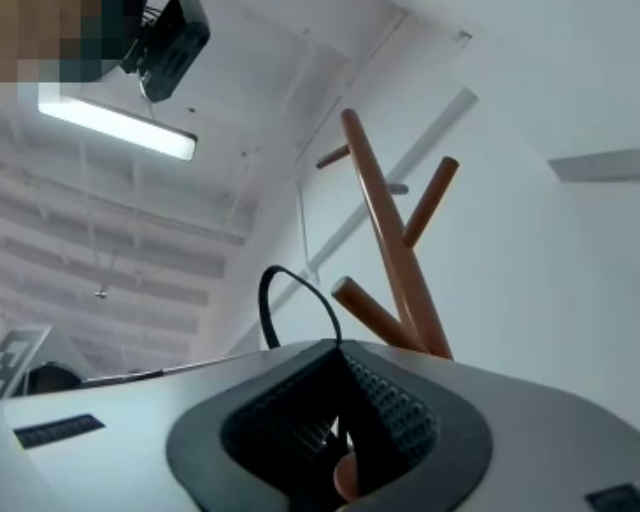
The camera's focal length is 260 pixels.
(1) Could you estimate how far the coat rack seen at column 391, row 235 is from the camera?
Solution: Around 25 cm.
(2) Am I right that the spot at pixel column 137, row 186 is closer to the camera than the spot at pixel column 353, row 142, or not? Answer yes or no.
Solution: No.
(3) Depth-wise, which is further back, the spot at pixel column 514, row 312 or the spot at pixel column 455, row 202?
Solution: The spot at pixel column 455, row 202.
